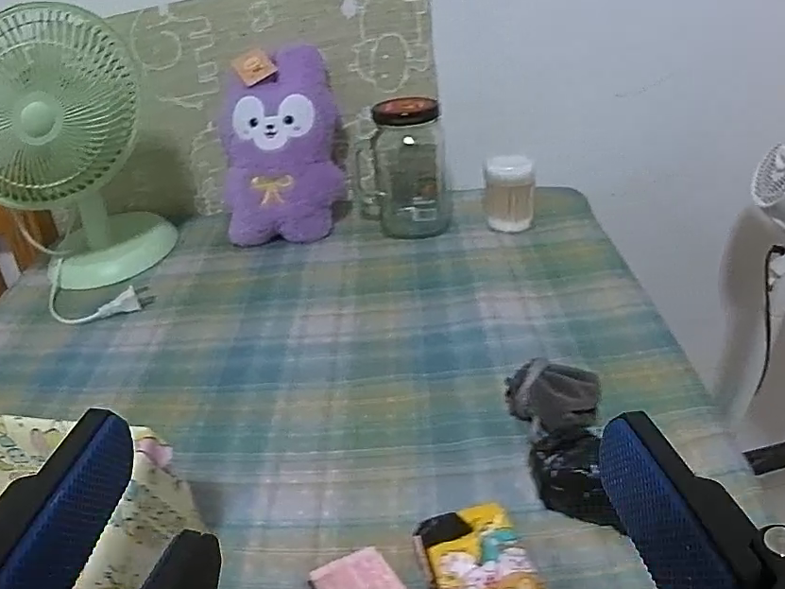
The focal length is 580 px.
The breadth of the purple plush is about twelve centimetres.
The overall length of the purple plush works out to twenty-two centimetres.
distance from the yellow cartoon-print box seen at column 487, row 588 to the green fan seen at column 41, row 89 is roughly fifty-four centimetres
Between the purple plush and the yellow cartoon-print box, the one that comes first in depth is the yellow cartoon-print box.
